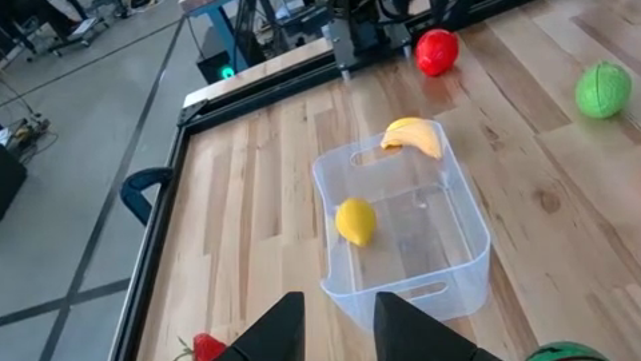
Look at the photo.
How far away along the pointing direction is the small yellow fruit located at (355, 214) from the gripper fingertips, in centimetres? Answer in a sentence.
The forward offset of the small yellow fruit located at (355, 214) from the gripper's fingertips along the approach axis is 35.8 cm.
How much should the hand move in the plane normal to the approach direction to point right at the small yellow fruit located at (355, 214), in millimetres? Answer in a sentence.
To center the small yellow fruit located at (355, 214) on the tool axis, the gripper moves 41 mm to the right and 80 mm down.
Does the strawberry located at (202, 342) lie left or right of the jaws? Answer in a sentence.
Relative to the gripper, the strawberry located at (202, 342) is on the left.
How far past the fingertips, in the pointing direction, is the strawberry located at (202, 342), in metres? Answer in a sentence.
In the pointing direction, the distance still to close between the jaws and the strawberry located at (202, 342) is 0.298 m.
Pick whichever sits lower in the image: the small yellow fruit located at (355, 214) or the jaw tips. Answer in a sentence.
The jaw tips are lower in the image.
